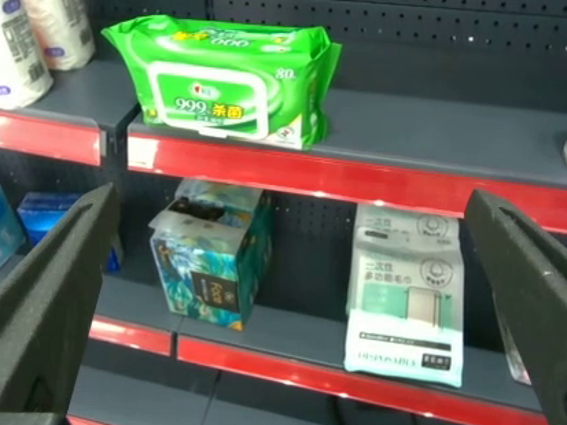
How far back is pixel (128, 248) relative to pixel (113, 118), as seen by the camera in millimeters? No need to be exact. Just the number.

404

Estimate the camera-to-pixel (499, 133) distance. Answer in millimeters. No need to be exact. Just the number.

484

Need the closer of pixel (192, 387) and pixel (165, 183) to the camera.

pixel (165, 183)

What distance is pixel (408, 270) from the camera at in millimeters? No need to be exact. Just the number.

724

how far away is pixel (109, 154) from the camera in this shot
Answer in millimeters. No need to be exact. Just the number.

476

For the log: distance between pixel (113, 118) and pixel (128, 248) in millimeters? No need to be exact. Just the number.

456

